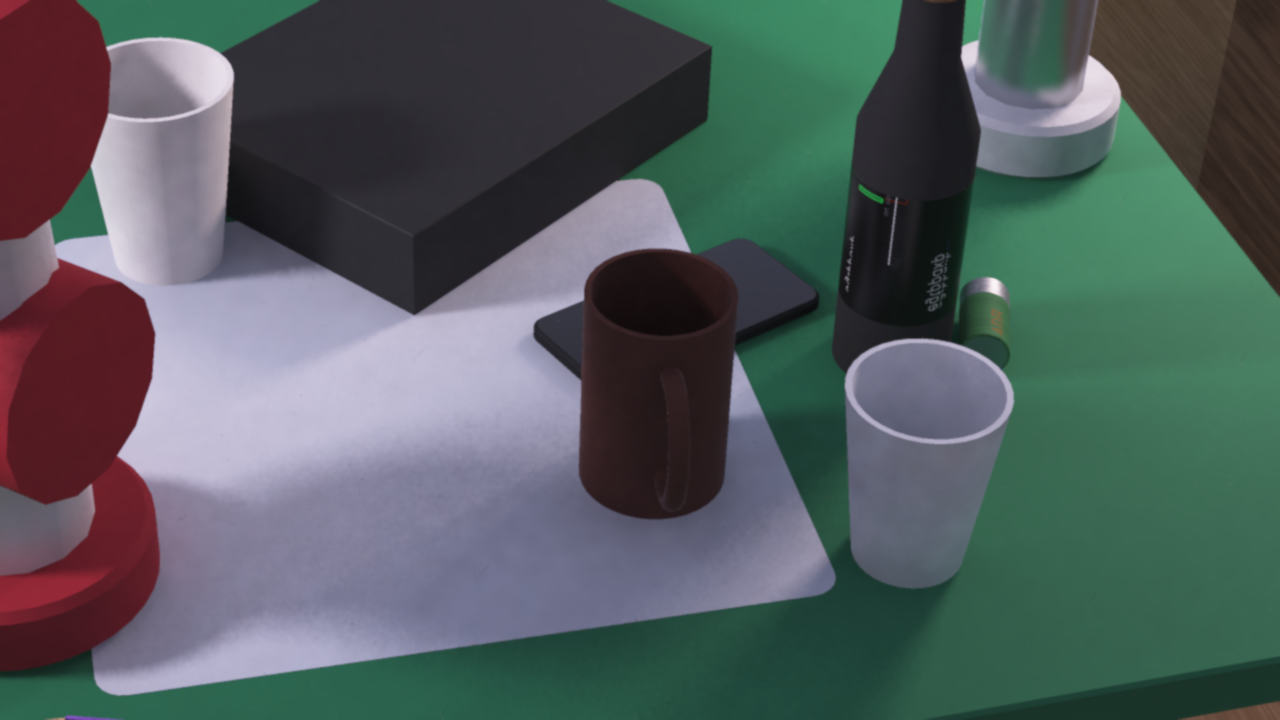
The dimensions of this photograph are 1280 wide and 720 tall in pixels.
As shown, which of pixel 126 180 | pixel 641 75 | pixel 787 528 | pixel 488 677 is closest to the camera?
pixel 488 677

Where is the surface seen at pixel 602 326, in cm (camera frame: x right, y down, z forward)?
(-1.7, -1.5, 112.7)

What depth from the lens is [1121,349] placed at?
1301 mm

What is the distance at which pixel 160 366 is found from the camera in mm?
1258

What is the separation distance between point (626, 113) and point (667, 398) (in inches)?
12.26

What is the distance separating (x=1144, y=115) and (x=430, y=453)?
2165 millimetres

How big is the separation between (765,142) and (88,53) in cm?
55.7

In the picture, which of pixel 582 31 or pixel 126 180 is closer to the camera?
pixel 126 180

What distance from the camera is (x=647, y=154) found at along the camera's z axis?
4.656 ft

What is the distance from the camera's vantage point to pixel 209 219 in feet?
4.26

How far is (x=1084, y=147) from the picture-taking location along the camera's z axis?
4.646ft

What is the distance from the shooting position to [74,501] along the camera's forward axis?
1.09 metres

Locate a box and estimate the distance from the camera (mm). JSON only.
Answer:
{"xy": [446, 128], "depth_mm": 1348}

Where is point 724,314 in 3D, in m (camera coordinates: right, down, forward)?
(0.039, -0.021, 1.165)

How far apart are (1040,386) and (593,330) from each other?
26.5 centimetres

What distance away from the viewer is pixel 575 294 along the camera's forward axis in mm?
1320

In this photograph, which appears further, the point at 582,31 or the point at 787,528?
the point at 582,31

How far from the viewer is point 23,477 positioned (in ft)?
3.34
